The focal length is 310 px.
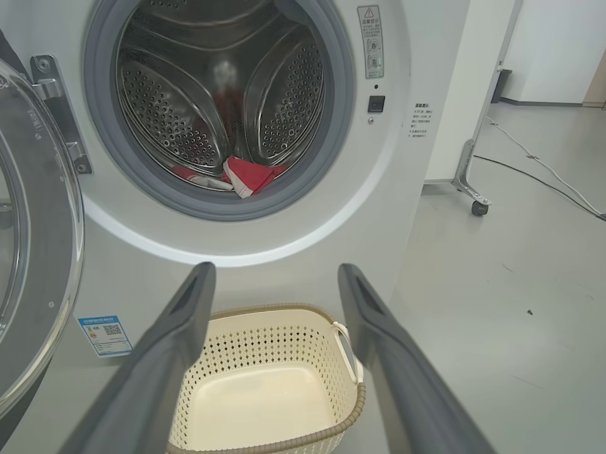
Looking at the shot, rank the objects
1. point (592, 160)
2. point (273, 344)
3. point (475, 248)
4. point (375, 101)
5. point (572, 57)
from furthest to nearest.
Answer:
point (572, 57) > point (592, 160) > point (475, 248) > point (273, 344) > point (375, 101)

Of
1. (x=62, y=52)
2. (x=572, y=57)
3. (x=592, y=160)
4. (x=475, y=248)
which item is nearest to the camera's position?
(x=62, y=52)

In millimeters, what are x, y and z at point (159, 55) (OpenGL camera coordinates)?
(-288, 346, -582)

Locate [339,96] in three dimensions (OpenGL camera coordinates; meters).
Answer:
(0.044, 0.156, -0.368)

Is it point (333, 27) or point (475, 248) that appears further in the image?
point (475, 248)

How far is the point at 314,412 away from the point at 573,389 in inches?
18.69

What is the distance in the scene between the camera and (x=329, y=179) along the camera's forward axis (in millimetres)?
434

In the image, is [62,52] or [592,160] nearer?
[62,52]

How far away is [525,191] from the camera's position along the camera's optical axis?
4.109ft

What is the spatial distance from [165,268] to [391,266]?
368 mm

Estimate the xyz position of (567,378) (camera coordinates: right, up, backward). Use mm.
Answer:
(492, -282, -577)

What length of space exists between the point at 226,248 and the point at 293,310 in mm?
151

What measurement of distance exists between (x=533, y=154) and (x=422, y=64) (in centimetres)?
164.0

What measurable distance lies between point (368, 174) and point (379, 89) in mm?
114

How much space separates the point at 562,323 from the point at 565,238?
1.403 feet

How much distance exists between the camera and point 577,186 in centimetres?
131.9

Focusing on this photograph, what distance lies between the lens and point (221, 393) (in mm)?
506

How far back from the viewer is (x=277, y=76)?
2.026 feet

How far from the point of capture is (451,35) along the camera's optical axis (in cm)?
34.3

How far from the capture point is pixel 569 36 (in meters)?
2.364

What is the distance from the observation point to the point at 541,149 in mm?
1692

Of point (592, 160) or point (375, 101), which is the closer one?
point (375, 101)

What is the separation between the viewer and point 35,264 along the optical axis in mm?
249
